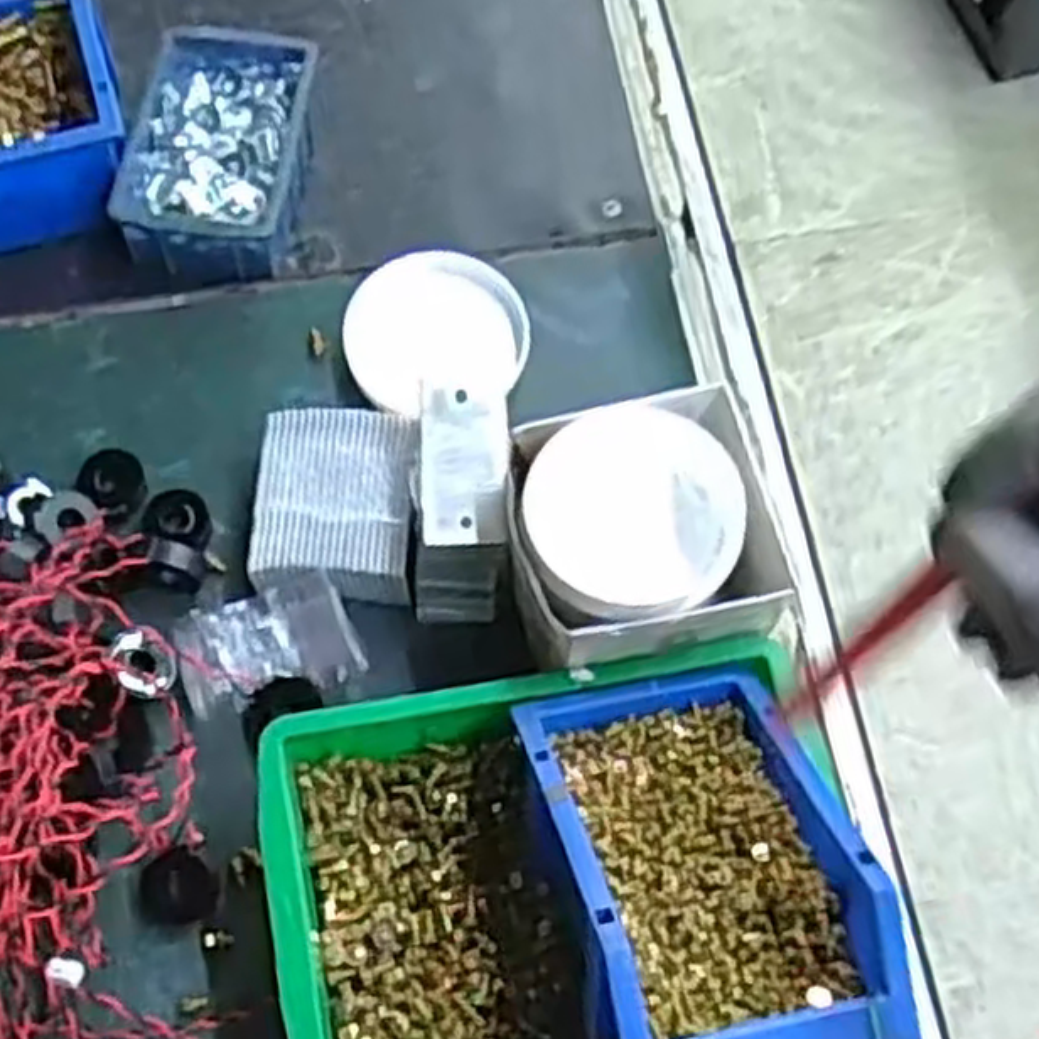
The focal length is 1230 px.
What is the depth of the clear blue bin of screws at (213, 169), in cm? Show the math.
Endpoints: (213, 27), (213, 282)
Real span ≈ 15.1 cm
Span in the image = 282 - 27 = 255 px
Distance = focal length × real span / span in the image = 1230 × 15.1 / 255 = 72.8 cm
